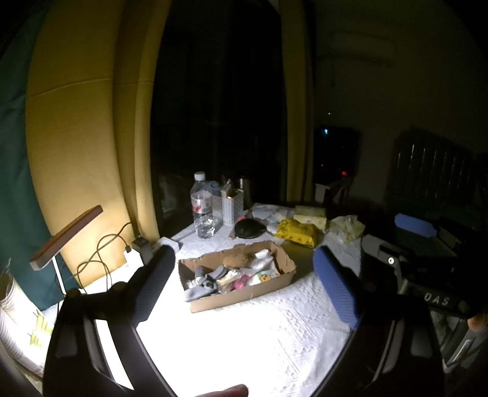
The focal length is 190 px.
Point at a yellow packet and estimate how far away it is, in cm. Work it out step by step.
Pixel: (290, 229)
Edge pixels: (278, 225), (316, 237)
Size in the image = sqrt((316 - 278)^2 + (237 - 225)^2) = 40 px
Real size ≈ 13.5 cm
Distance from the camera = focal length * real size / size in the image = 190 * 13.5 / 40 = 64.1 cm
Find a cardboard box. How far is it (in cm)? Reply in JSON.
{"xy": [212, 259], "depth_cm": 45.7}
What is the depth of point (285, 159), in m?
1.025
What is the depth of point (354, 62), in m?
1.422
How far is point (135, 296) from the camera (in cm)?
6.5
